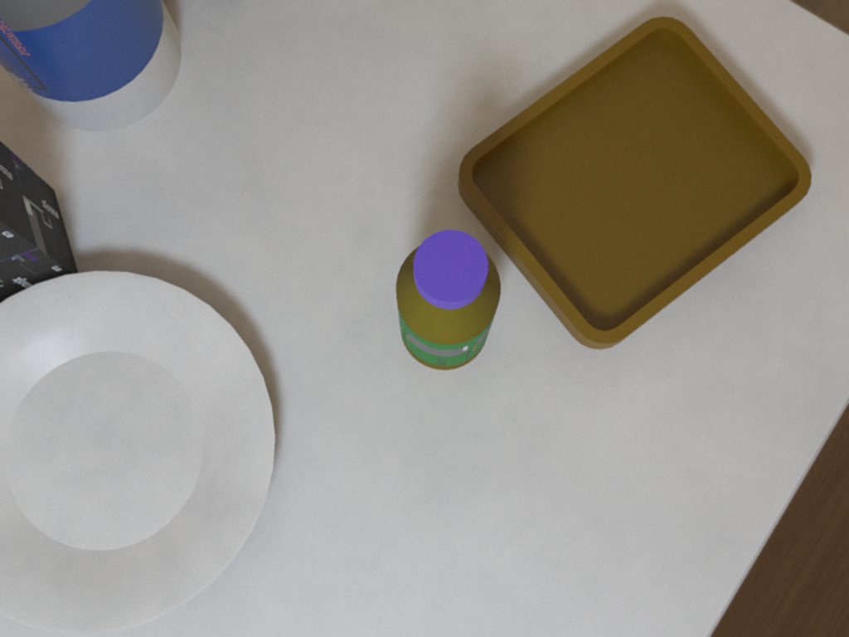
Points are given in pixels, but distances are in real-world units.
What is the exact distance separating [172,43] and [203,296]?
13.8 centimetres

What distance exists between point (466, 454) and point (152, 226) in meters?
0.207

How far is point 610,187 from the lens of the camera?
545mm

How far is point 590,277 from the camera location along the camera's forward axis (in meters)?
0.535

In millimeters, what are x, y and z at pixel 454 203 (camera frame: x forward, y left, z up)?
(547, -16, 62)

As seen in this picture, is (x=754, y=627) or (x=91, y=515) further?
(x=754, y=627)

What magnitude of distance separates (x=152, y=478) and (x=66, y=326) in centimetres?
9.0

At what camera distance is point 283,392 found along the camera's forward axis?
52.6cm

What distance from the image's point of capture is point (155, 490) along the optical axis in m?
0.512

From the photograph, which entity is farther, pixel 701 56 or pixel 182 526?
pixel 701 56

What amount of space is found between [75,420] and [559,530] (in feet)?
0.829

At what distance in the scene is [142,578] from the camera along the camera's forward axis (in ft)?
1.625

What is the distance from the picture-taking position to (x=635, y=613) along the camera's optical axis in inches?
19.85

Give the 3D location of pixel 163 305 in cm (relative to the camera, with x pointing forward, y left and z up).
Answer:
(51.8, 13.3, 0.7)

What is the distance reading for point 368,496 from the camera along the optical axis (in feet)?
1.691

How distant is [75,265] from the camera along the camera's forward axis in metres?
0.537

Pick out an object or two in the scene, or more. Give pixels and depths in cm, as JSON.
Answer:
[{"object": "bottle", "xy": [447, 299], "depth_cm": 40.5}]

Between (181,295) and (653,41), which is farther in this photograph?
(653,41)
